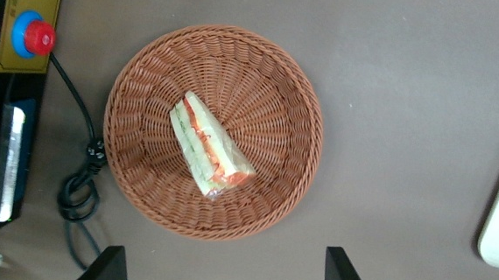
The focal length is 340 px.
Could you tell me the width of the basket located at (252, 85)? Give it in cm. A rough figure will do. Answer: 29 cm
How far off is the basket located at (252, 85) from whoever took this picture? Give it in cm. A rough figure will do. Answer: 48 cm
